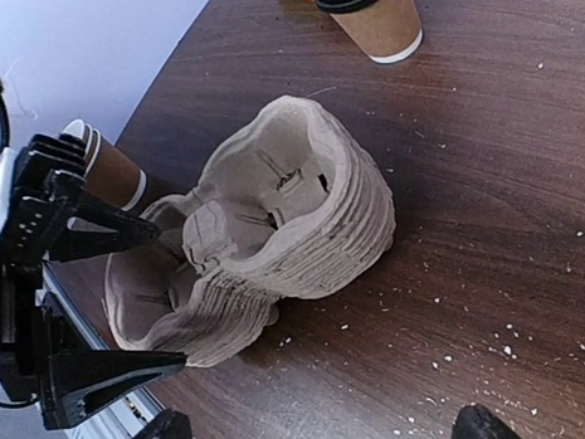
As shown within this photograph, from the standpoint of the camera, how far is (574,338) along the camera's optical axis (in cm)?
21.8

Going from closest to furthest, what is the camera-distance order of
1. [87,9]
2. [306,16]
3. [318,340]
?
[318,340], [306,16], [87,9]

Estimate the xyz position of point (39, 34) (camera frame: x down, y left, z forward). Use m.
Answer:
(-0.291, 0.411, 0.561)

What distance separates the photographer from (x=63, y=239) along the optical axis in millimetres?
250

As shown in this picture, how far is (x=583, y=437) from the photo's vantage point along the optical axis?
0.626ft

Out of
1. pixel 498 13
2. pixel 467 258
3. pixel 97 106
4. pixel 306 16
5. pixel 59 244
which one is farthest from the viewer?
pixel 97 106

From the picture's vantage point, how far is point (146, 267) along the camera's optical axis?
317mm

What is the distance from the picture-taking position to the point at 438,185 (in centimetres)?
31.4

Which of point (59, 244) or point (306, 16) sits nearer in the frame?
point (59, 244)

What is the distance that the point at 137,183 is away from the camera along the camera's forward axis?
1.750 ft

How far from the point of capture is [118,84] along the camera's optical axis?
2.283 feet

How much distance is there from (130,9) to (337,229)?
65.4 centimetres

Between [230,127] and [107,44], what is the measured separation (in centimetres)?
35.9

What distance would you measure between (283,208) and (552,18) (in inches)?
11.67

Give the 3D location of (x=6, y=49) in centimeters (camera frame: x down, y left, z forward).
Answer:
(-25.9, 45.1, 53.1)

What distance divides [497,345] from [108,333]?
16.53 inches

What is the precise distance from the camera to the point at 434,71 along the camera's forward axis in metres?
0.36

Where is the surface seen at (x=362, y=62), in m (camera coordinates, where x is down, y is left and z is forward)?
(-0.161, -0.071, 0.413)

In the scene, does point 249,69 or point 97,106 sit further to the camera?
point 97,106

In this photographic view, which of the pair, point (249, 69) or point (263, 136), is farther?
point (249, 69)

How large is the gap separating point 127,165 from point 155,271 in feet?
0.83

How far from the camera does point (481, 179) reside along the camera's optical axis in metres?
0.29

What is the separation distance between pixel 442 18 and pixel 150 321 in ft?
1.26
